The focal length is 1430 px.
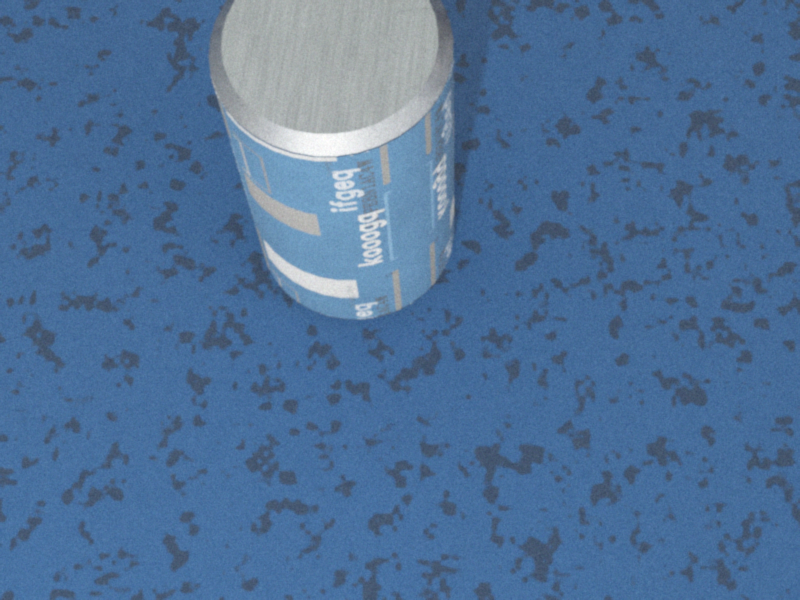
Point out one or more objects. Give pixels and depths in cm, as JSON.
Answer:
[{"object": "can", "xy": [343, 144], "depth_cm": 37.0}]

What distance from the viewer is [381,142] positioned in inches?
14.62

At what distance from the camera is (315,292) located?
1.510 ft

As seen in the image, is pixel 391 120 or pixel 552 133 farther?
pixel 552 133

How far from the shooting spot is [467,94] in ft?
1.68

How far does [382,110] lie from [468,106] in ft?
0.47

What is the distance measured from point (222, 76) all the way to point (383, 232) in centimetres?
7.1

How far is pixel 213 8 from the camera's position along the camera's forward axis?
20.89 inches

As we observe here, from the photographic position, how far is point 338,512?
45.5 centimetres

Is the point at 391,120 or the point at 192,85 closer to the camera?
the point at 391,120

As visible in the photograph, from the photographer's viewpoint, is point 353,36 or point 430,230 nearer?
point 353,36

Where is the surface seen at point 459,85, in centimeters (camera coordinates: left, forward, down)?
(-2.1, 51.4, -7.7)

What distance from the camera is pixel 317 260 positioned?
43.4cm

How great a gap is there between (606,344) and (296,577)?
0.417 feet

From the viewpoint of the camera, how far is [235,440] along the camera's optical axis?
1.526 feet

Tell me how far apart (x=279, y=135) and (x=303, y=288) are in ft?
0.32

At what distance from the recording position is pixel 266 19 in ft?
1.26

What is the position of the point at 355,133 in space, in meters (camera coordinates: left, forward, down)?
(0.012, 0.369, -0.043)
